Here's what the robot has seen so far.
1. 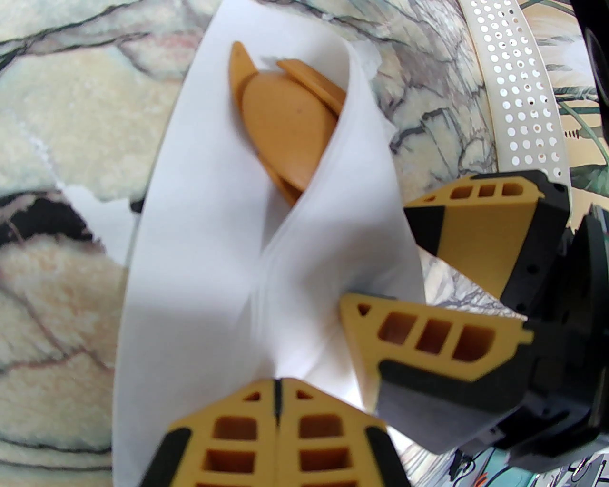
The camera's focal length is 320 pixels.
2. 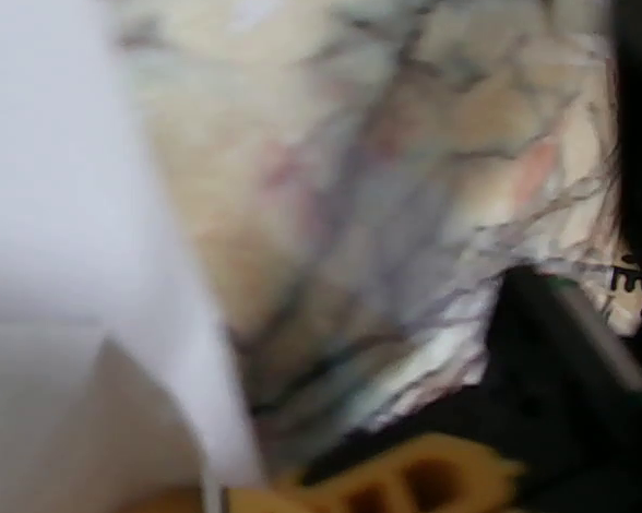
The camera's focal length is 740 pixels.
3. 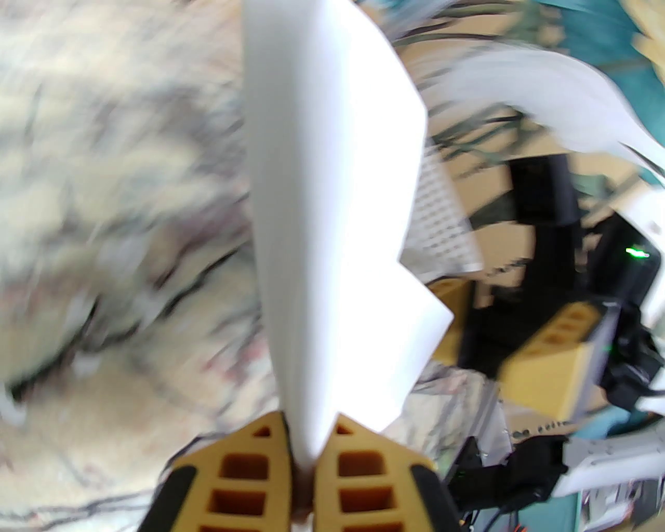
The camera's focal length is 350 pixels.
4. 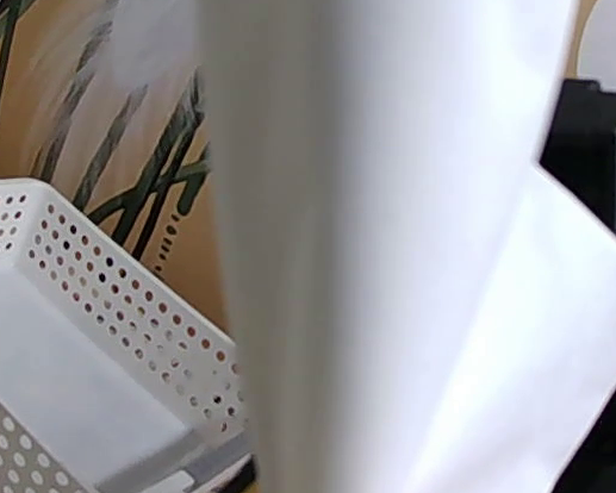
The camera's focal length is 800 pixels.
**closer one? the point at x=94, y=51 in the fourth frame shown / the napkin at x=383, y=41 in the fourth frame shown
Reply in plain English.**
Weighing the point at x=94, y=51 in the fourth frame shown against the napkin at x=383, y=41 in the fourth frame shown for camera distance, the nearer is the napkin at x=383, y=41 in the fourth frame shown.

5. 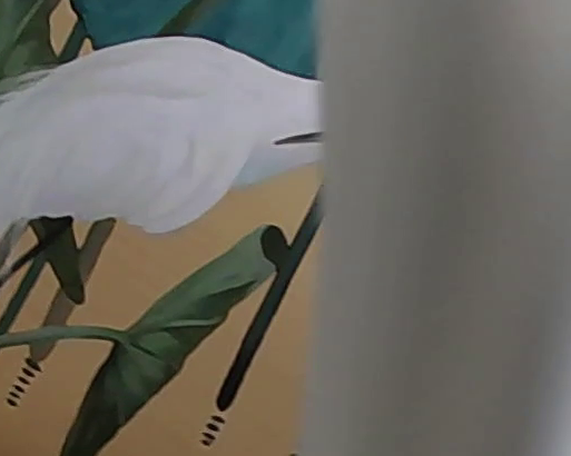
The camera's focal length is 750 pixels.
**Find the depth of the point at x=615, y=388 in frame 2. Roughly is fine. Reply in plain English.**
Seen from the camera, the point at x=615, y=388 in frame 2 lies at a depth of 5 inches.

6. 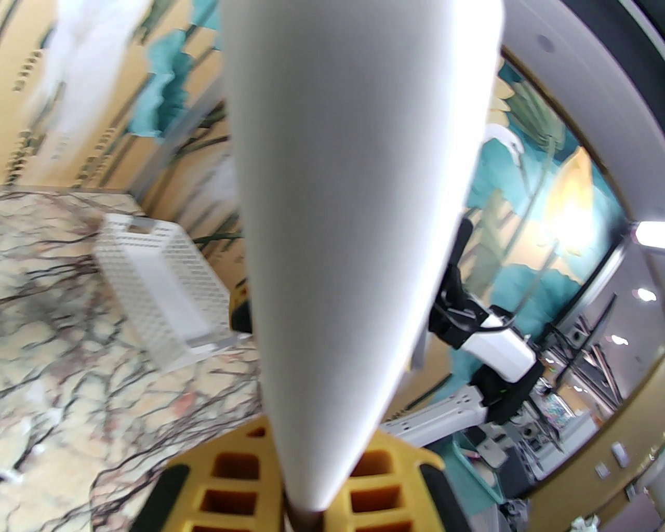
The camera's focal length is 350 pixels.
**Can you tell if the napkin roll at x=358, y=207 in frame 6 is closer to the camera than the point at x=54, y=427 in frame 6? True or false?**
true

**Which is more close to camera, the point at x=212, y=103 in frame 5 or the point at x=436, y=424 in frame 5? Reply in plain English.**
Of the point at x=212, y=103 in frame 5 and the point at x=436, y=424 in frame 5, the camera is closer to the point at x=436, y=424 in frame 5.

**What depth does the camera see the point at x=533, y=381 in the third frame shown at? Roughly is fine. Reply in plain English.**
The depth of the point at x=533, y=381 in the third frame shown is 4 inches.

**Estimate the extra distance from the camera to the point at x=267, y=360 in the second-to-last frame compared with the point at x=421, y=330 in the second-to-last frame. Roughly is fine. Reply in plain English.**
How much farther the point at x=267, y=360 in the second-to-last frame is than the point at x=421, y=330 in the second-to-last frame from the camera: 25 inches.

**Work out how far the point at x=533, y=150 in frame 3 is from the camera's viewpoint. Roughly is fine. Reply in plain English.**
The distance from the camera to the point at x=533, y=150 in frame 3 is 19 inches.

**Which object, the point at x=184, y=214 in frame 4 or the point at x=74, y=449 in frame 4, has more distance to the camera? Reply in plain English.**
Of the point at x=184, y=214 in frame 4 and the point at x=74, y=449 in frame 4, the more remote from the camera is the point at x=184, y=214 in frame 4.

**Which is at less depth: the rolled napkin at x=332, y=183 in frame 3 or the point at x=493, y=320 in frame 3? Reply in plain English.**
Between the point at x=493, y=320 in frame 3 and the rolled napkin at x=332, y=183 in frame 3, the nearer to the camera turns out to be the rolled napkin at x=332, y=183 in frame 3.

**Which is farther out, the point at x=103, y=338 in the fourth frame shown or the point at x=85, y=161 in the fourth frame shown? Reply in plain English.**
Of the point at x=103, y=338 in the fourth frame shown and the point at x=85, y=161 in the fourth frame shown, the more remote from the camera is the point at x=85, y=161 in the fourth frame shown.

